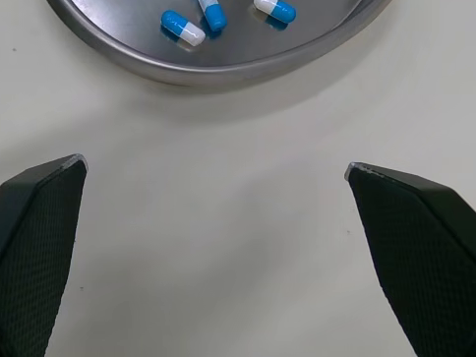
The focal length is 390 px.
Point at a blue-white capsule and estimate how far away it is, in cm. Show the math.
Position in the image: (173, 23)
Edge pixels: (162, 14), (201, 41)
Apparent size = √((201 - 162)² + (41 - 14)²) = 47 px
True size ≈ 1.9 cm
Distance = focal length × true size / apparent size = 390 × 1.9 / 47 = 15.8 cm
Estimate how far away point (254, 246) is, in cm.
13.5
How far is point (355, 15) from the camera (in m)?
0.159
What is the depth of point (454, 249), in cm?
6.3
